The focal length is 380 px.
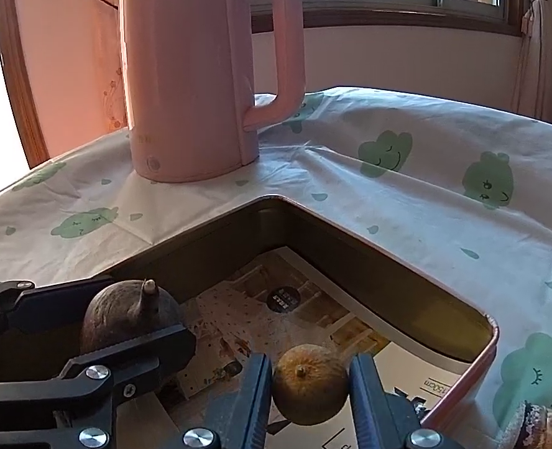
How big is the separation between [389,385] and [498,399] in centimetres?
5.3

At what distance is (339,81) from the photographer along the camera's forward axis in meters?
1.280

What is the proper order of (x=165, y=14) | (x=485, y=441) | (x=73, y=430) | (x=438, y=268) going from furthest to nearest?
(x=165, y=14) → (x=438, y=268) → (x=485, y=441) → (x=73, y=430)

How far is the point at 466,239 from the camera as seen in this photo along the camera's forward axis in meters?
0.235

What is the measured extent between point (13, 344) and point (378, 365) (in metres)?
0.180

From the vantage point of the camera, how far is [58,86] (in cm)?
83.7

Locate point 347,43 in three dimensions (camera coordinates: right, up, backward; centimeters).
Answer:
(23.6, 64.1, -122.1)

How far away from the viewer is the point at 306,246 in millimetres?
216

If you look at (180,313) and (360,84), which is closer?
(180,313)

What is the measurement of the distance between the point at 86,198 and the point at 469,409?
36.6cm

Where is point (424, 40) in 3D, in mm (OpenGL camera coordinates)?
(593, 782, -1374)

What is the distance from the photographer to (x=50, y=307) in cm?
14.1

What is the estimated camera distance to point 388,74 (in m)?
1.367

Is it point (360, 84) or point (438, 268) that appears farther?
point (360, 84)

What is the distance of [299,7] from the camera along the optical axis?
28.9 cm

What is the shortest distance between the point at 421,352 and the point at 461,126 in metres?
0.221

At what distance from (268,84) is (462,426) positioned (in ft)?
3.829

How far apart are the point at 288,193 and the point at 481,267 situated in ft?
0.534

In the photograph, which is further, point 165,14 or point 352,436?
point 165,14

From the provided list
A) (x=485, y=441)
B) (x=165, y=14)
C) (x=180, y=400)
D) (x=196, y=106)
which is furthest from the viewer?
(x=196, y=106)

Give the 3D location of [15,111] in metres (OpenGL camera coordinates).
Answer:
(-0.691, 0.318, -0.810)

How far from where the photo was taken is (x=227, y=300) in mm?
212

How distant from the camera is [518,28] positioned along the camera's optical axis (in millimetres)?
1604
